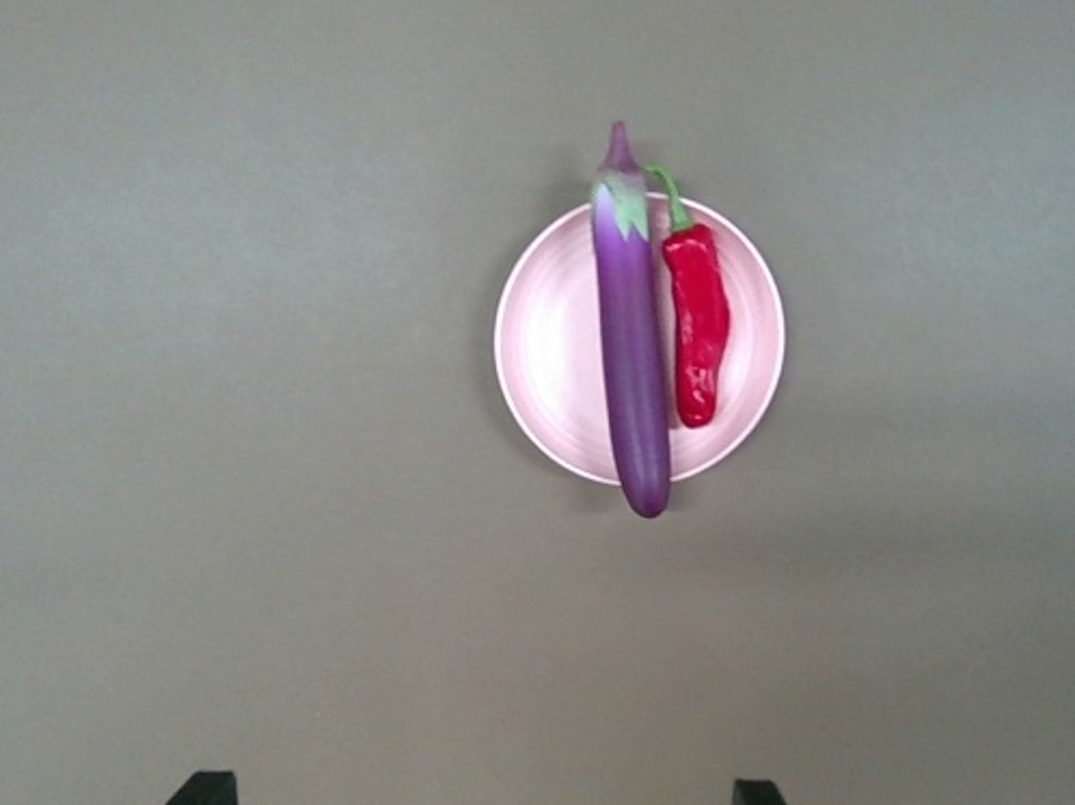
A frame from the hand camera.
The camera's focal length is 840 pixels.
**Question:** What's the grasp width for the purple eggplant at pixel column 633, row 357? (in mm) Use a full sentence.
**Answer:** The real width of the purple eggplant at pixel column 633, row 357 is roughly 36 mm.

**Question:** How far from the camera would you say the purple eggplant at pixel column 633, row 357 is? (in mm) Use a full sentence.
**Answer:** Measured from the camera, the purple eggplant at pixel column 633, row 357 is 543 mm away.

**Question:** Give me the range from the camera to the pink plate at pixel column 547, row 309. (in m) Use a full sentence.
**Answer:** The camera sees the pink plate at pixel column 547, row 309 at a depth of 0.584 m.

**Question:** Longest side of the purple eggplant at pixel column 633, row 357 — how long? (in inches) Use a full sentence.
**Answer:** The actual length of the purple eggplant at pixel column 633, row 357 is close to 9.8 in.

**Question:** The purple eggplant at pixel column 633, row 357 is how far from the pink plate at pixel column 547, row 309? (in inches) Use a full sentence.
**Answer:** The Euclidean distance from the pink plate at pixel column 547, row 309 to the purple eggplant at pixel column 633, row 357 measures 3.1 in.

